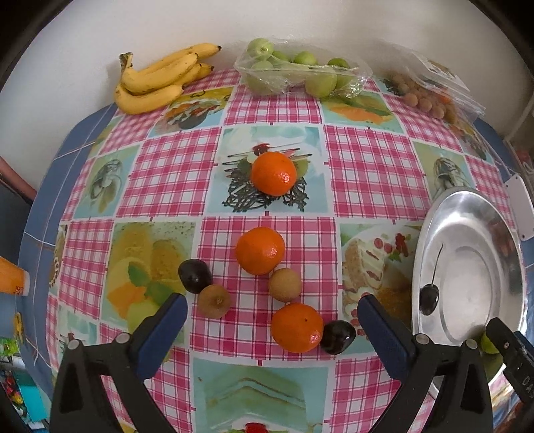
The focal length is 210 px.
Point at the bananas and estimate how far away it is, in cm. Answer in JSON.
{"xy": [157, 80], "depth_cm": 22.4}
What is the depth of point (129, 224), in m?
0.190
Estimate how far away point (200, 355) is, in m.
0.143
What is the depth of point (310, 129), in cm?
21.4
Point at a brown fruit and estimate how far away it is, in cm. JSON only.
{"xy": [214, 300], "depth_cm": 13.9}
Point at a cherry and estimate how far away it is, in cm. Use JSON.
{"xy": [429, 298], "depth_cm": 12.6}
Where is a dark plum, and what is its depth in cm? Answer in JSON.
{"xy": [194, 275], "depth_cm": 14.5}
